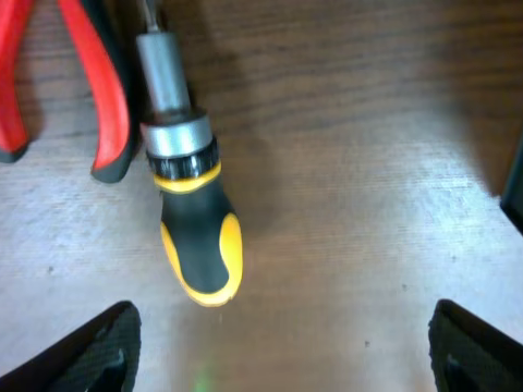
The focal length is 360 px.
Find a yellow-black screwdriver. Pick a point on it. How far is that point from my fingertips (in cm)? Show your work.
Where the fingertips would meet: at (290, 321), depth ≈ 9.5 cm
Yellow-black screwdriver: at (202, 235), depth ≈ 12.1 cm
Ahead = object depth − fingertip depth = 12.1 − 9.5 = 2.6 cm
Right of the fingertips ≈ -3.1 cm
Down from the fingertips ≈ -2.0 cm
Total distance = √(ahead² + right² + down²) = √(2.6² + (-3.1)² + (-2.0)²) = 4.5 cm
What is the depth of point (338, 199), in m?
0.160
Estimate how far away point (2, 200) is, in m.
0.148
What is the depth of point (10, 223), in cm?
15.5
